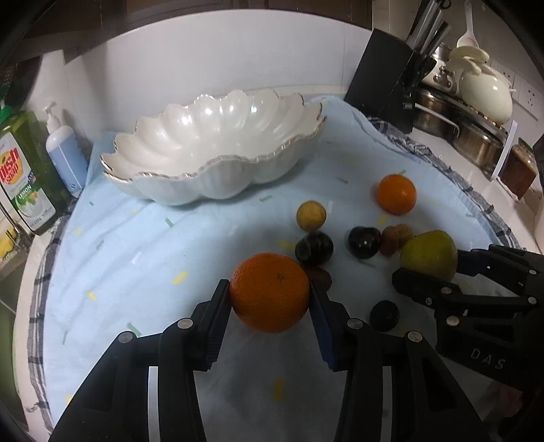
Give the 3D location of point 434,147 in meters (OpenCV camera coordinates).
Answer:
(0.369, -0.188, 0.330)

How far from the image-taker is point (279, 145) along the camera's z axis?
0.264 metres

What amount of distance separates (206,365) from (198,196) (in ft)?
0.467

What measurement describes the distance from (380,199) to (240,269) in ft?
0.534

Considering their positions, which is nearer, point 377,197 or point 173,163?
point 377,197

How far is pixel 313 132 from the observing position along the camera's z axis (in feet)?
0.592

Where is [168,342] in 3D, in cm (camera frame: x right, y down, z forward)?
(-3.7, 4.0, 6.2)

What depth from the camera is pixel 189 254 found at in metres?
0.168

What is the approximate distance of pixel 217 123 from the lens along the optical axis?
0.318 meters

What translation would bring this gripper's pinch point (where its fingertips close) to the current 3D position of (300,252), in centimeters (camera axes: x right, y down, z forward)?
(2.3, -1.9, 2.1)

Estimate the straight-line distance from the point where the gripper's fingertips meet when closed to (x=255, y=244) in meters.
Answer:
0.050

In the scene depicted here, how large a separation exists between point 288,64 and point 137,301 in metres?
0.475

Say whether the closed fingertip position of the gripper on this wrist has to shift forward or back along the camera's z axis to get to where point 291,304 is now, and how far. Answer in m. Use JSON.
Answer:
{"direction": "back", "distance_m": 0.034}

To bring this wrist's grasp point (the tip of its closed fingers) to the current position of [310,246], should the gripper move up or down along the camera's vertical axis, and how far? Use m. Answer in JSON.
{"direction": "up", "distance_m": 0.024}

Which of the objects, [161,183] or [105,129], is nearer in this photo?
[161,183]

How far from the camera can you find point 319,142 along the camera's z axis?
29.1 cm

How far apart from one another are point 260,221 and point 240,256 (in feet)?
0.134

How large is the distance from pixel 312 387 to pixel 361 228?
0.401 feet

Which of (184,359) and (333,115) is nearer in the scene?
(184,359)

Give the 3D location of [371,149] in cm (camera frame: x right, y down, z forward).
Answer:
(15.9, -12.7, 28.0)

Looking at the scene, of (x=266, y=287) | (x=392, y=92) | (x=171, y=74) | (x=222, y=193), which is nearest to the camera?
(x=266, y=287)

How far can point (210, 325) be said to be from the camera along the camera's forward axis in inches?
2.97

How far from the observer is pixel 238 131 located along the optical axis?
0.311 meters

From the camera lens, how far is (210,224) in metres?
0.189

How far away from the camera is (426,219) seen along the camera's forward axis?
0.182 meters

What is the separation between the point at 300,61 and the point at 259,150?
0.275 meters

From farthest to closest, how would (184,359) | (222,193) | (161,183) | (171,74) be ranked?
1. (171,74)
2. (222,193)
3. (161,183)
4. (184,359)
